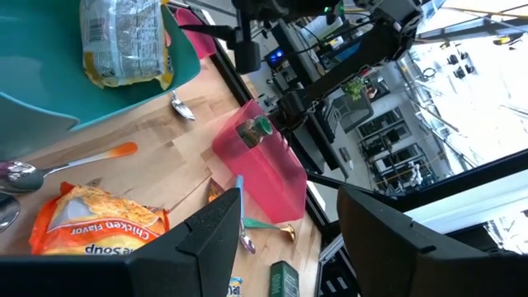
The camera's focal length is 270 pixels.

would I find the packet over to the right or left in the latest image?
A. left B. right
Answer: A.
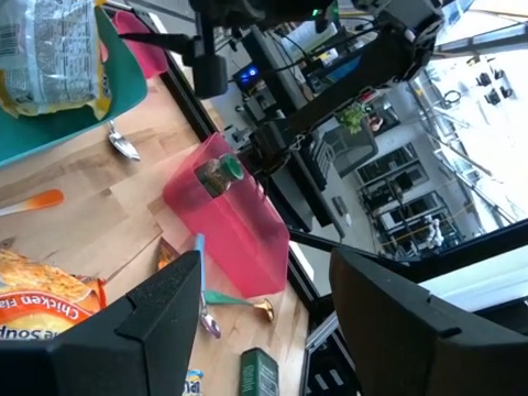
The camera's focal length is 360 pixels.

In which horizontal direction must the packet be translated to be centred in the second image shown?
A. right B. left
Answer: A.
